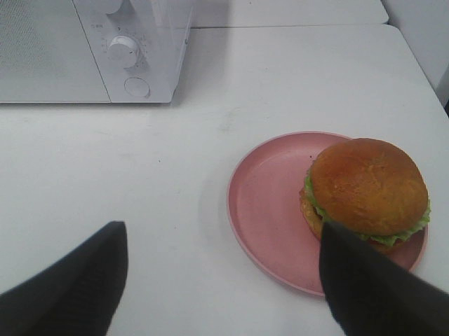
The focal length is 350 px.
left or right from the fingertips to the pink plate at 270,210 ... Right.
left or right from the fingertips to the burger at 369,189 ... Right.
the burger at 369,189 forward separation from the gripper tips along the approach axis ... 6.8 in.
